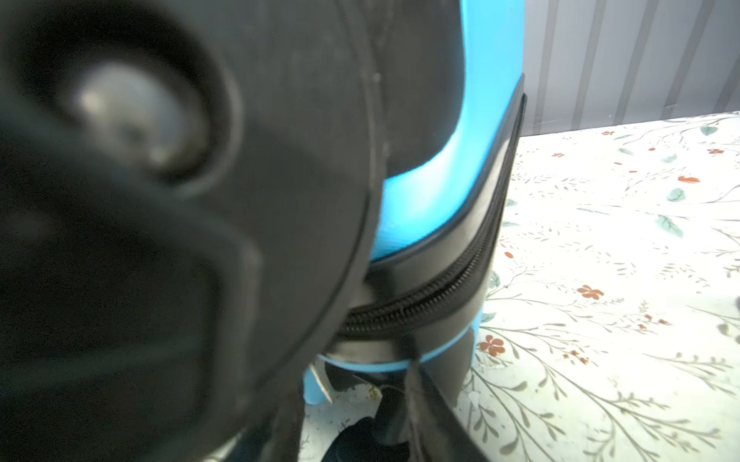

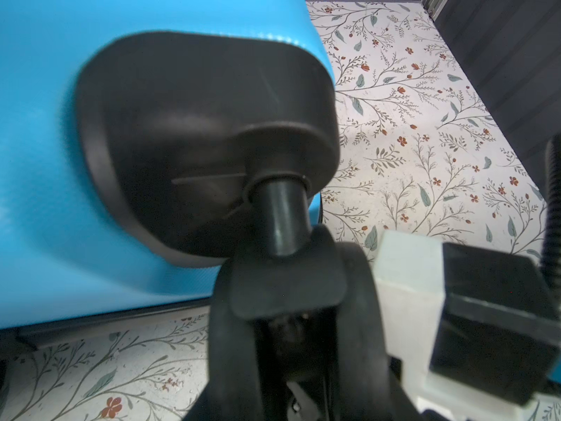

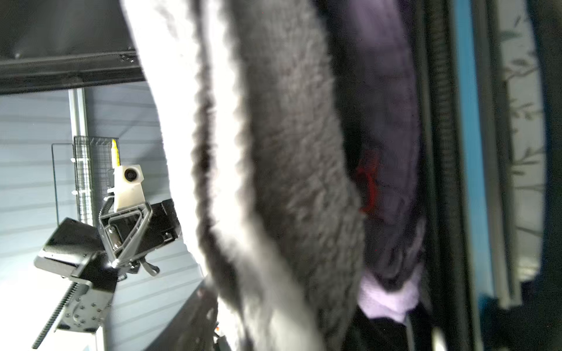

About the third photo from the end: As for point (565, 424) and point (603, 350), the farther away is point (603, 350).
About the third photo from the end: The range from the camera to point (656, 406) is 14.1 cm.
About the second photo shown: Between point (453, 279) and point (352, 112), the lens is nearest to point (453, 279).
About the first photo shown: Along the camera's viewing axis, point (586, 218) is 26.2 cm out.
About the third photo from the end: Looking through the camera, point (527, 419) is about 15.1 cm away.
